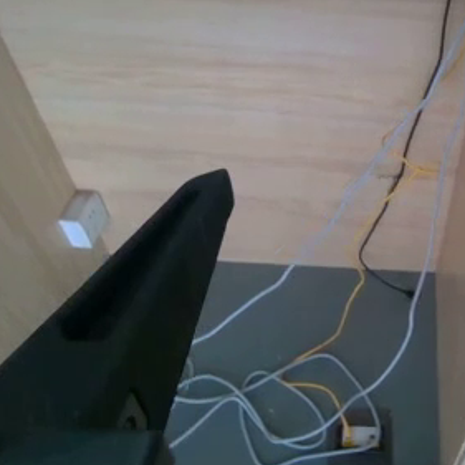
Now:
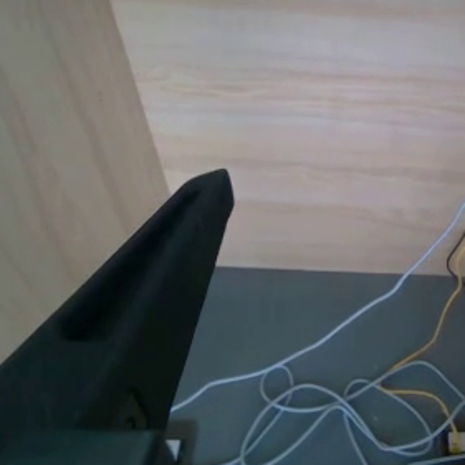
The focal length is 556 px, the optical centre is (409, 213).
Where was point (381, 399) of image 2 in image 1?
[280, 391]
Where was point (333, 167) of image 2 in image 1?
[230, 157]
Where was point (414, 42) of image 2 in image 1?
[289, 28]
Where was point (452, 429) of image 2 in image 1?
[343, 422]
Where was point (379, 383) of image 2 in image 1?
[279, 375]
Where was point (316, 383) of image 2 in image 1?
[215, 374]
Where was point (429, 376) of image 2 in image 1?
[332, 369]
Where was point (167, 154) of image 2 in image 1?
[63, 143]
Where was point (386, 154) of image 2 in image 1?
[281, 144]
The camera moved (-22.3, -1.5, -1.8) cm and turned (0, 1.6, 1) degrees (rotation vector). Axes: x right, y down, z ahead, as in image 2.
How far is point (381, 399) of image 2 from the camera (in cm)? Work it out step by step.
Same point in image 1: (280, 391)
Lens distortion: small
Corrected for the turn = (280, 391) rotated by (0, -1.6, -1) degrees = (267, 395)
Shift in x = 267 - 381 = -114 px
Pixels from centre = 267 - 409 = -142 px
Depth = (focal length * move right - pixels from centre * move ahead) / shift = (556 * (-22.3) - (-142) * (-1.8)) / (-114) = (-12398.8 - 255.6) / (-114) = -12654.4 / (-114) = 111.0 cm
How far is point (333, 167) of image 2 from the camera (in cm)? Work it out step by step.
Same point in image 1: (230, 157)
Lens distortion: small
Corrected for the turn = (230, 157) rotated by (0, -1.6, -1) degrees = (212, 160)
Shift in x = 212 - 333 = -121 px
Pixels from centre = 212 - 409 = -197 px
Depth = (focal length * move right - pixels from centre * move ahead) / shift = (556 * (-22.3) - (-197) * (-1.8)) / (-121) = (-12398.8 - 354.6) / (-121) = -12753.4 / (-121) = 105.4 cm
